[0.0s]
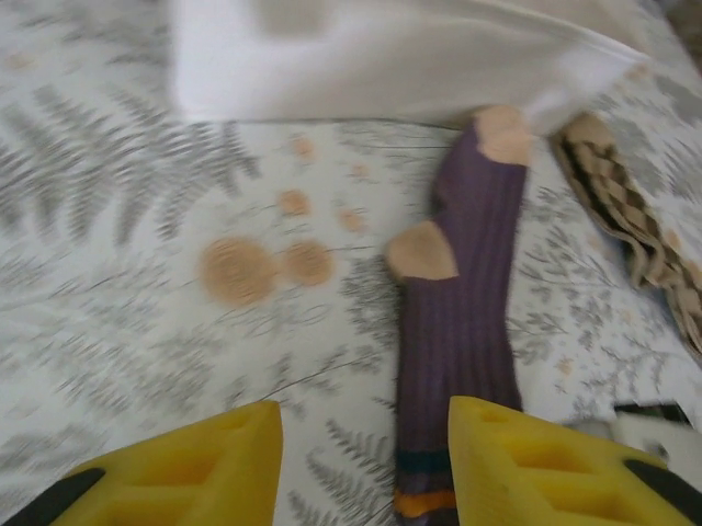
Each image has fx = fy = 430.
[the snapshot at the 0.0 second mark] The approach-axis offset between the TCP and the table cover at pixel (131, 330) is 9.5cm.
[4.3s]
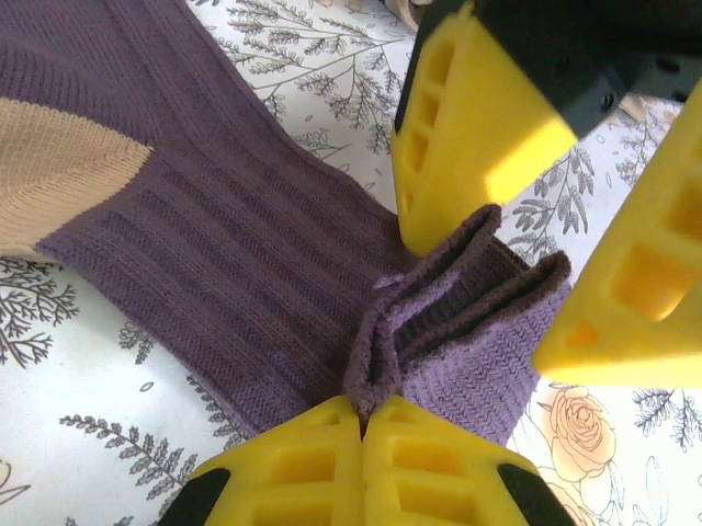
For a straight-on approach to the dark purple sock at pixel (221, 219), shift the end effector 4.1cm left and 2.9cm up.
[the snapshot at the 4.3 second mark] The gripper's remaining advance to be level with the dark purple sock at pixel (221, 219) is 4.7cm.
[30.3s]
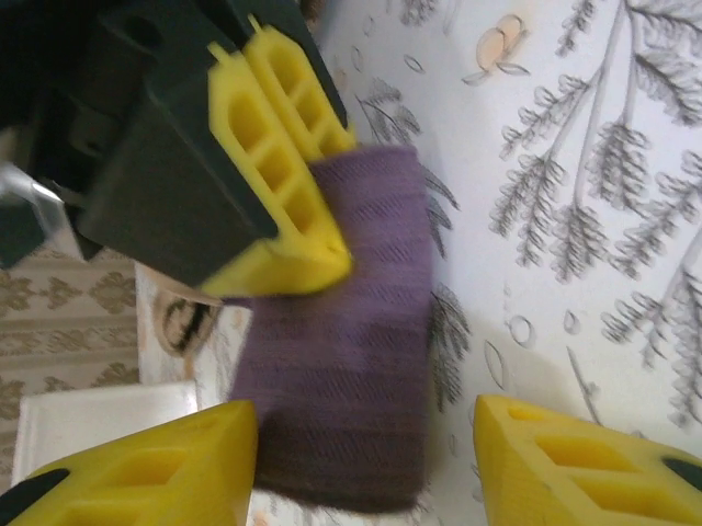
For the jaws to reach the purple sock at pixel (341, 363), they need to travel 0.5cm left, 0.7cm up and 1.1cm forward.
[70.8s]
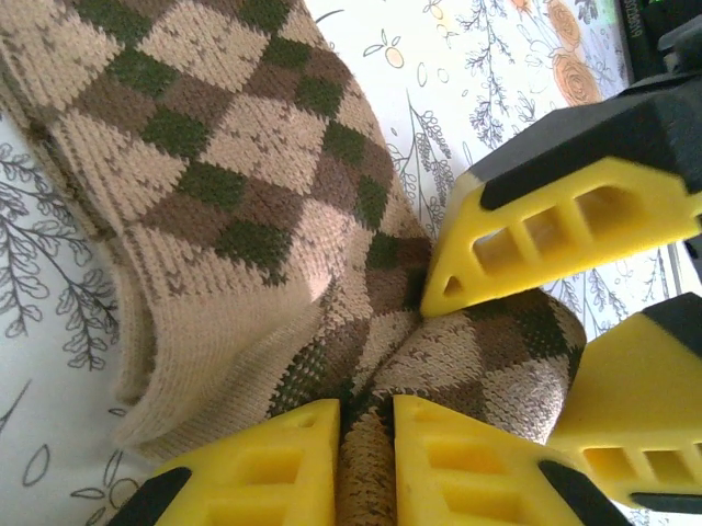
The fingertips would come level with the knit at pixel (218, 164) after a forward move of 1.7cm.
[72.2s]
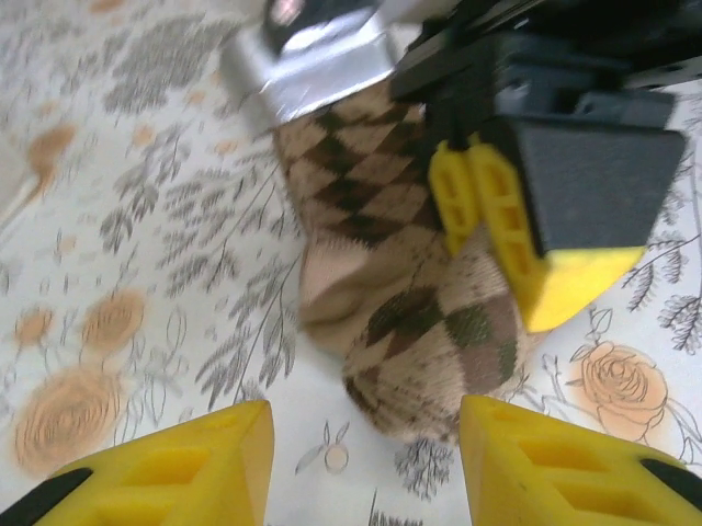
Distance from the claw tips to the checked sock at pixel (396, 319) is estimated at 5.6cm.
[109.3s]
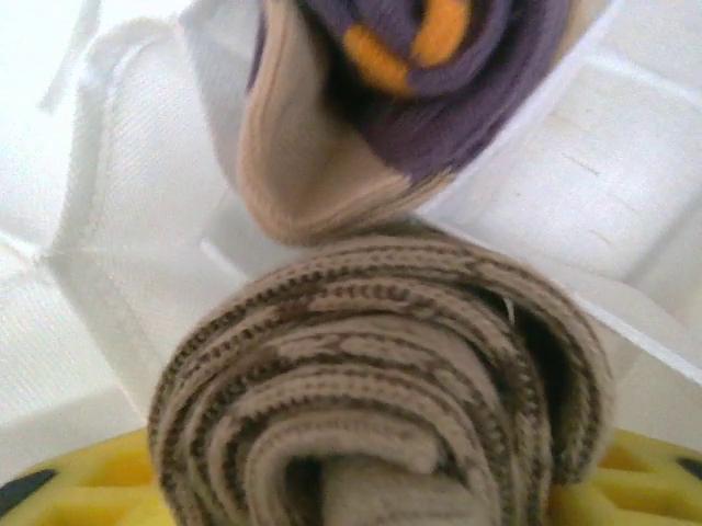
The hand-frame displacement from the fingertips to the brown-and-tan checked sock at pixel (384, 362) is 0.2cm right, 3.7cm up and 2.6cm back.
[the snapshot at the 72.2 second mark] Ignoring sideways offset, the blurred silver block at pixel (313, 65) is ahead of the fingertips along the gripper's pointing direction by 3.7cm.
